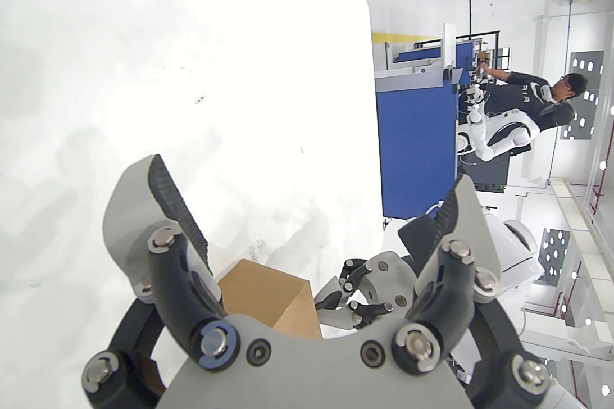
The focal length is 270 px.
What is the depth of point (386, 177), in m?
1.228
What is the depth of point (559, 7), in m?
5.412
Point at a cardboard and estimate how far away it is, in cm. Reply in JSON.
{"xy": [280, 300], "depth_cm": 22.1}
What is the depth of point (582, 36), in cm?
537.4
